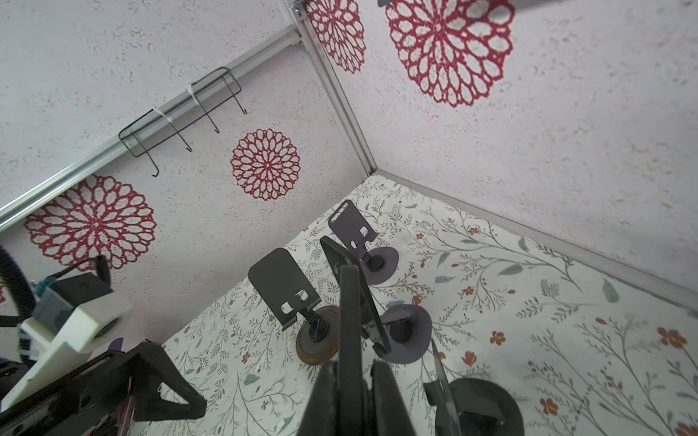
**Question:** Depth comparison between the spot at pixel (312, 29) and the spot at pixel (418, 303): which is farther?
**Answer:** the spot at pixel (312, 29)

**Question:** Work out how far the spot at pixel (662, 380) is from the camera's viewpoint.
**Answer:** 23 cm

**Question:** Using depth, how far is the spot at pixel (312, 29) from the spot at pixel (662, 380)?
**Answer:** 76 cm

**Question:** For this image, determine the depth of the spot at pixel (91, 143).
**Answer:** 56 cm

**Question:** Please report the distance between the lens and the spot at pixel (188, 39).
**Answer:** 57 cm

